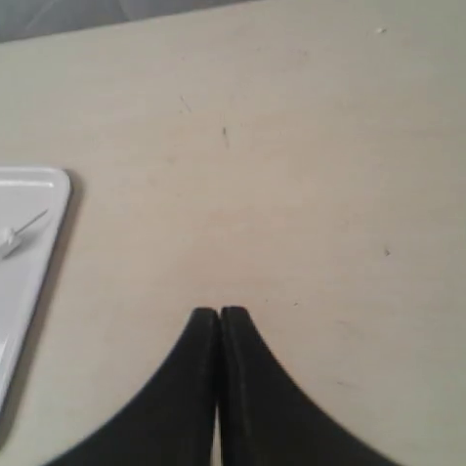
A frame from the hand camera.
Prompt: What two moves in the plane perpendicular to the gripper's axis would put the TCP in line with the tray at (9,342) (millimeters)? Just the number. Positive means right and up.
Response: [-168, -160]

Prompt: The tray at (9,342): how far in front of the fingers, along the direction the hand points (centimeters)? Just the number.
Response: 22.9

